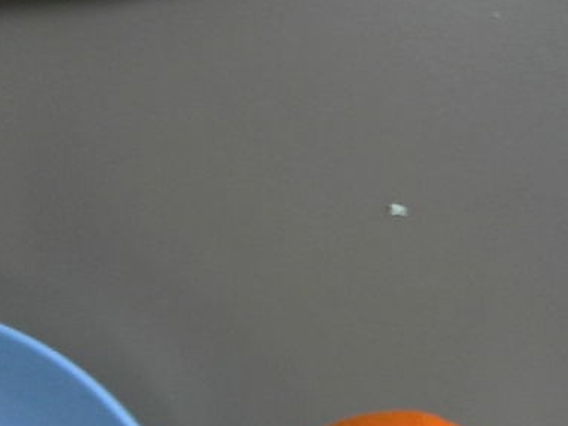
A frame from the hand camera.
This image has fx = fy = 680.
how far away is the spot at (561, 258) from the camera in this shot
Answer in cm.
23.2 cm
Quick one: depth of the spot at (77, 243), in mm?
264 mm
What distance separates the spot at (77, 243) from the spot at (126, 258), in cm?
2.0 cm
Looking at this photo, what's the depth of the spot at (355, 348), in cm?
24.3 cm
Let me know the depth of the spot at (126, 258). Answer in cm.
26.0 cm
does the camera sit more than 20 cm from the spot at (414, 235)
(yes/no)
yes
